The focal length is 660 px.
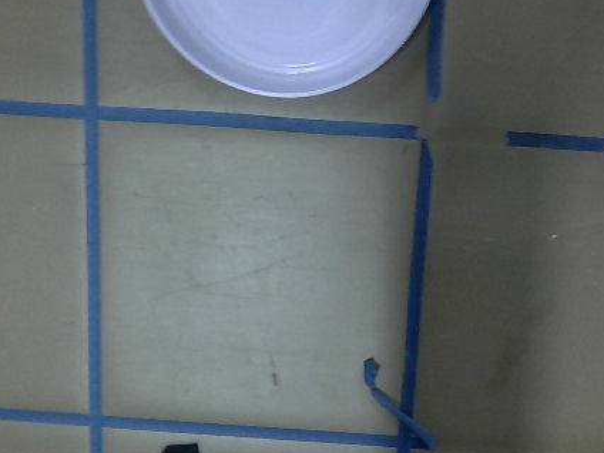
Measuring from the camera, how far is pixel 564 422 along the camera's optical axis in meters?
0.497

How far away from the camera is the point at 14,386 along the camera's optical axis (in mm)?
535

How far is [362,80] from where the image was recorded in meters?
0.456

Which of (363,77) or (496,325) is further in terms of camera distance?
(496,325)

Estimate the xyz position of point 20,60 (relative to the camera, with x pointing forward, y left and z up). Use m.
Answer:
(0.478, 0.197, 0.117)

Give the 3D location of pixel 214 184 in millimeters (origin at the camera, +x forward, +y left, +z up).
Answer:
(483, 63, 31)

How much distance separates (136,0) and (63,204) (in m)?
0.156

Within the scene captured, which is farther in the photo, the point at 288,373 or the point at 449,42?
the point at 288,373

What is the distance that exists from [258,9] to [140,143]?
127 mm

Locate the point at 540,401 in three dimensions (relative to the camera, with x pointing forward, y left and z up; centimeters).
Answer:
(49.5, -18.3, -13.4)

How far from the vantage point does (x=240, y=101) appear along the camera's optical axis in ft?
1.536

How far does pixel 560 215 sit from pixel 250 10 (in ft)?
0.859

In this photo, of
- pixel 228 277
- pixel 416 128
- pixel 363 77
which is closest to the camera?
pixel 363 77

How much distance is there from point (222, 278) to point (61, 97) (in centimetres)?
17.2

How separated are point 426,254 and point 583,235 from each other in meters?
0.114

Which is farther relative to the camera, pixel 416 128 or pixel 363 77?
pixel 416 128

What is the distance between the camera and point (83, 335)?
519mm

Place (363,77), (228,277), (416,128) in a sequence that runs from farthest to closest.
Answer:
1. (228,277)
2. (416,128)
3. (363,77)

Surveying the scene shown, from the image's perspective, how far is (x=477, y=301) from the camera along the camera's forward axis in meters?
0.483

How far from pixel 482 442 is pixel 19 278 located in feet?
1.227

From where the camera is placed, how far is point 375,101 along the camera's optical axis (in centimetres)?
45.8

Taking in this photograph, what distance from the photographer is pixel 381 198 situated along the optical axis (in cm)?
47.3

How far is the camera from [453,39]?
44.3cm
